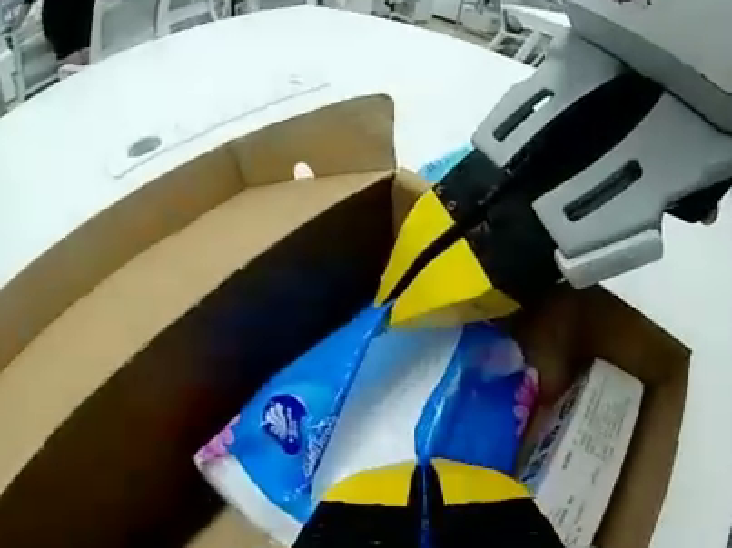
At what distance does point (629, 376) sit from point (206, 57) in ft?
2.346

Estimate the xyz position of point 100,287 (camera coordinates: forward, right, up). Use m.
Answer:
(0.196, -0.165, -0.006)

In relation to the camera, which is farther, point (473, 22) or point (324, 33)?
point (473, 22)

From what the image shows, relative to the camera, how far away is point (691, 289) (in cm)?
25.8

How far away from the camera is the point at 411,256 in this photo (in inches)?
5.33

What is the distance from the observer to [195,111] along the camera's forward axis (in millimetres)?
397

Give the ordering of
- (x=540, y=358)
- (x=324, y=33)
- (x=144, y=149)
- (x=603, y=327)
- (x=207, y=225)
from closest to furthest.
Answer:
(x=603, y=327)
(x=540, y=358)
(x=207, y=225)
(x=144, y=149)
(x=324, y=33)

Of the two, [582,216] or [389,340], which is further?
[389,340]

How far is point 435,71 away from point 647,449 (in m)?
0.573

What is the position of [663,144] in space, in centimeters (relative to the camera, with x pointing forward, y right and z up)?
(7.1, 7.3, 3.5)

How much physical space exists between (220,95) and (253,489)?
459 millimetres

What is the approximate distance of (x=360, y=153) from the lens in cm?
18.4

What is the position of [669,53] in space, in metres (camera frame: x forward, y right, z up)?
(0.055, 0.065, 0.052)

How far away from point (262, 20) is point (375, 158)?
840 mm

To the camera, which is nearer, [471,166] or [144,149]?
[471,166]

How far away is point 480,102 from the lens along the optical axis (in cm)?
45.9

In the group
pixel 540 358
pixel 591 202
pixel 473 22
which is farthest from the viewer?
pixel 473 22

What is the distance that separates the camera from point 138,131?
0.369 meters

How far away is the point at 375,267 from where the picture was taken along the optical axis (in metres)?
0.187

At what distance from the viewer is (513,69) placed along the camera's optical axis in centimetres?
60.6

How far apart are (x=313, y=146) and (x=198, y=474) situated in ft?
0.579

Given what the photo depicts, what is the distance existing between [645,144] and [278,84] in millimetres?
475

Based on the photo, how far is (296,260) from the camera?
0.144m
